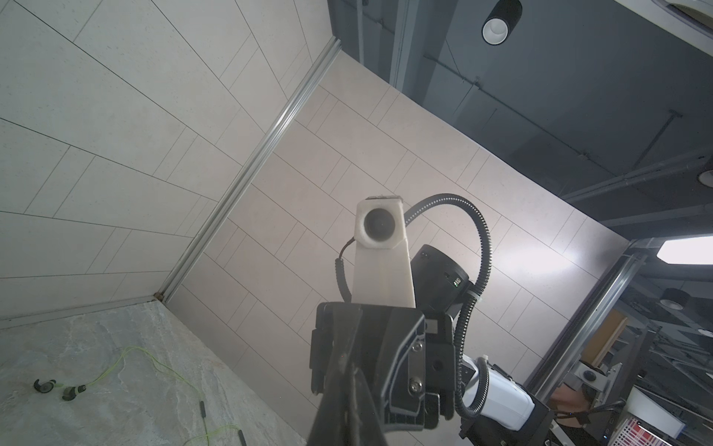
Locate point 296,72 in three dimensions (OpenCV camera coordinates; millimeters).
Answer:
(-150, -429, 719)

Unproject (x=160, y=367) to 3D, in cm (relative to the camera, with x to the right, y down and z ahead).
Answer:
(-41.6, 28.0, 54.9)

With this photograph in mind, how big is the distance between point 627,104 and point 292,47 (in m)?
1.975

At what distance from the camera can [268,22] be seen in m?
0.554

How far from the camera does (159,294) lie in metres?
0.741

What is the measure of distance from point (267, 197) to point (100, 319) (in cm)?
46.7

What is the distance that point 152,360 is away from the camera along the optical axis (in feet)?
1.801

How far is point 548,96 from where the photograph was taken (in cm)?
171.5

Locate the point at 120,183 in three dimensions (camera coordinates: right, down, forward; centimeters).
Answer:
(-44.2, -8.7, 48.1)

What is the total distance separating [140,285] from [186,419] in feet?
1.185

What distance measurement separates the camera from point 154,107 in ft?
1.498

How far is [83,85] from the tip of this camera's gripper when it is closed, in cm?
53.0

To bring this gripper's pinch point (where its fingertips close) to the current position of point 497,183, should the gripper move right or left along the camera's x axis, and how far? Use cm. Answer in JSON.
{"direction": "right", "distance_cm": 44.6}

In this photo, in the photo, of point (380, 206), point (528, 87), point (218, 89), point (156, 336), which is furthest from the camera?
point (528, 87)

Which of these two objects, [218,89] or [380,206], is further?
[218,89]

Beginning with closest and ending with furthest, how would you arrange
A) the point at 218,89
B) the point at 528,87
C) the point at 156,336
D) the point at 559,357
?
the point at 218,89 < the point at 156,336 < the point at 559,357 < the point at 528,87

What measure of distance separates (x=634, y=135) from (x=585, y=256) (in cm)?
152.1

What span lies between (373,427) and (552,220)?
2.941 feet

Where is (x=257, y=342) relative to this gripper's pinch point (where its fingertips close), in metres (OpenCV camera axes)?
(-0.273, 0.262, 0.654)

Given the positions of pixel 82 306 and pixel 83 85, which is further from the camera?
pixel 82 306

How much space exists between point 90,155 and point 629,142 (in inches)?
101.97

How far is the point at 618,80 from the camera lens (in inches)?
55.15

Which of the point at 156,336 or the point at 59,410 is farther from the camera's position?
the point at 156,336

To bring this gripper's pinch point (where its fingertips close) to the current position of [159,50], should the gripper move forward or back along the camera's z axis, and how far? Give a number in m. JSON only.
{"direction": "forward", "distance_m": 0.318}

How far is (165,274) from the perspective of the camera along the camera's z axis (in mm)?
721

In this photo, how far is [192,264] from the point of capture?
76.7 centimetres

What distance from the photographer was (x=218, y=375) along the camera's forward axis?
2.084ft
